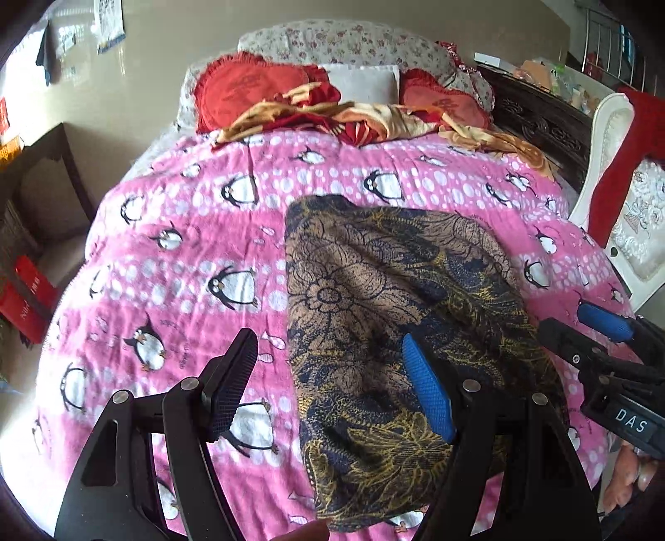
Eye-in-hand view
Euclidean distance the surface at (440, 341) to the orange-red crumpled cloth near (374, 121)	37.3 cm.
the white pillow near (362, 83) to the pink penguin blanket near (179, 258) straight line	77.6 cm.
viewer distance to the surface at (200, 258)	25.8 cm.
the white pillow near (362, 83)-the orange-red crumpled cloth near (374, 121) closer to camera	The orange-red crumpled cloth.
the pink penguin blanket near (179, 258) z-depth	25.3 cm.
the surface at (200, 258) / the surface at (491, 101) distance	133.6 cm.
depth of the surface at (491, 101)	82.6 cm.
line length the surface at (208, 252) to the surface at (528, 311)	37.8 cm.
